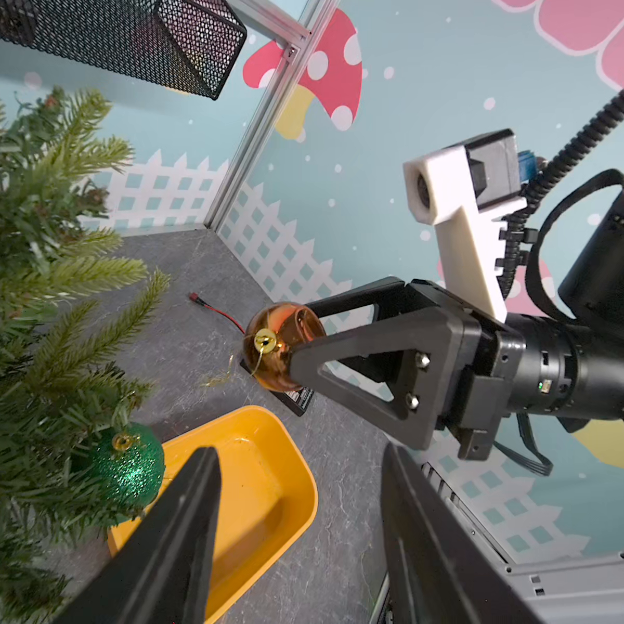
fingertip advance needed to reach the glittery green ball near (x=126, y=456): 86 mm
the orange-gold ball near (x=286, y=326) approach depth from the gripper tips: 102 mm
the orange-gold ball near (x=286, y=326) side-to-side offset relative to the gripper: left 5 mm
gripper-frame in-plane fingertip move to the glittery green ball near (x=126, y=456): left 102 mm, down 83 mm
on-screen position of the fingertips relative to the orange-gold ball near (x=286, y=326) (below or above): below
